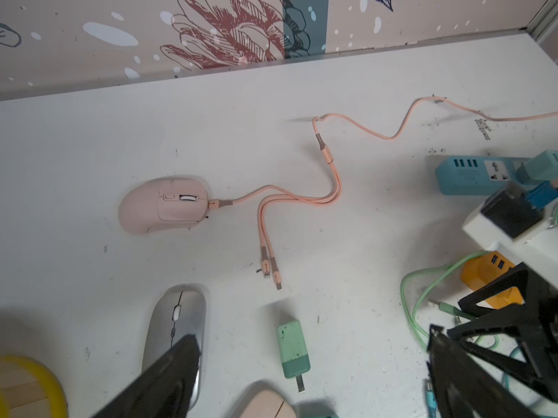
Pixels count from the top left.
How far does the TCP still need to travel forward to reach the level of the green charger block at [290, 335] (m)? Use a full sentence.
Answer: Counting only the direction the gripper points, the green charger block at [290, 335] is ahead of the jaw tips by 0.101 m.
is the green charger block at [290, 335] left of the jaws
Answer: Yes
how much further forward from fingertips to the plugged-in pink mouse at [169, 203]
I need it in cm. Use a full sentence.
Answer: The fingertips would come level with the plugged-in pink mouse at [169, 203] after a forward move of 20.1 cm.
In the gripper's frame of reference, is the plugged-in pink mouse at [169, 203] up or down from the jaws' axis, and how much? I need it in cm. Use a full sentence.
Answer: The up/down move of the end effector in its own frame that lines it up with the plugged-in pink mouse at [169, 203] is 3.9 cm down.
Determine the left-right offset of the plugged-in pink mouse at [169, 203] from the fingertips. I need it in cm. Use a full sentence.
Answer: Seen from the wrist camera, the plugged-in pink mouse at [169, 203] is offset from the fingertips by 17.3 cm left.
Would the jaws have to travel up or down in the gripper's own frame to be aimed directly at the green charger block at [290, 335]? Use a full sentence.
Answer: For pointing at the green charger block at [290, 335], the required vertical shift in the end effector's frame is down.
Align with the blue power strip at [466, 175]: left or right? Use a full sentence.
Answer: Relative to the end effector, the blue power strip at [466, 175] falls on the right.
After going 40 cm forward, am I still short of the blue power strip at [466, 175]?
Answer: No
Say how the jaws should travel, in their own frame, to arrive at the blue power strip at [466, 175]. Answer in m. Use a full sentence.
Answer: The TCP reaches the blue power strip at [466, 175] after a tool-frame translation of 0.231 m right, 0.032 m down and 0.277 m forward.
